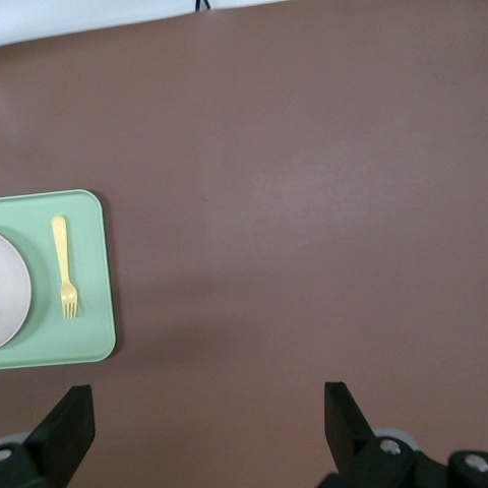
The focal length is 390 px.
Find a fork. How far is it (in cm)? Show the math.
Position in the image: (68, 292)
Endpoints: (59, 215), (72, 317)
Size in the image = sqrt((72 - 59)^2 + (317 - 215)^2) = 103 px
True size ≈ 15.9 cm
Depth = focal length * true size / size in the image = 390 * 15.9 / 103 = 60.2 cm
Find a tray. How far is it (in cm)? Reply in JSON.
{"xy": [48, 340], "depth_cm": 61.3}
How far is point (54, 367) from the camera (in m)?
0.618
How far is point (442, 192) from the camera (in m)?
0.586
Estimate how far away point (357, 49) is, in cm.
58.4
